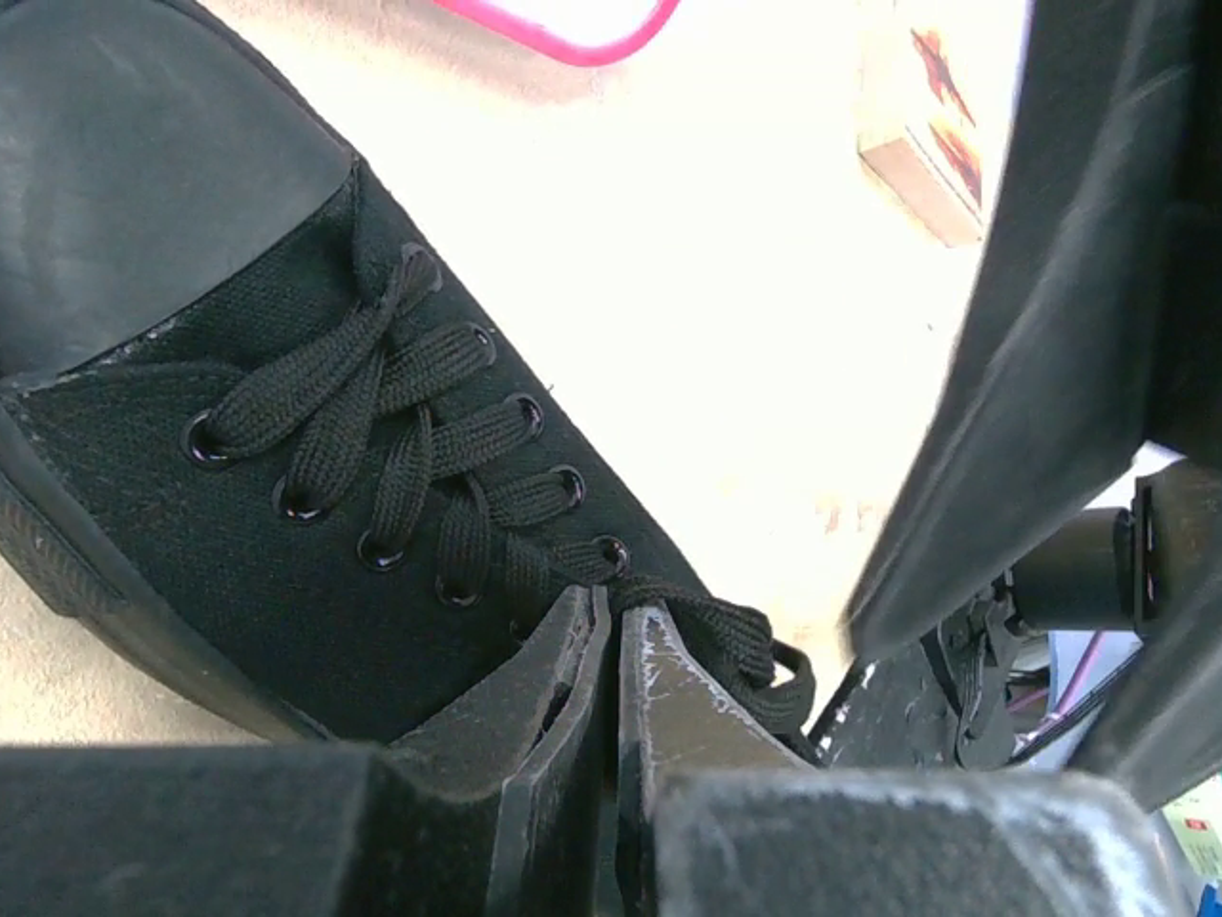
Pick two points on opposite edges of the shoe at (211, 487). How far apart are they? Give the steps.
Physical size ~ 8.4 cm
Endpoints: (69, 614), (452, 274)
Size in the image = sqrt((452 - 69)**2 + (614 - 274)**2) = 512 px
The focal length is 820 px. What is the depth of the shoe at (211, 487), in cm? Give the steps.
Depth = focal length * physical size / size in the image = 820 * 8.4 / 512 = 13.5 cm
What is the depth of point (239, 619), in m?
0.13
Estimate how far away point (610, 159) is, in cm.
25.7
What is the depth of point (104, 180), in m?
0.12
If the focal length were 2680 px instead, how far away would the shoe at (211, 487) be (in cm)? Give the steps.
Depth = focal length * physical size / size in the image = 2680 * 8.4 / 512 = 44.0 cm
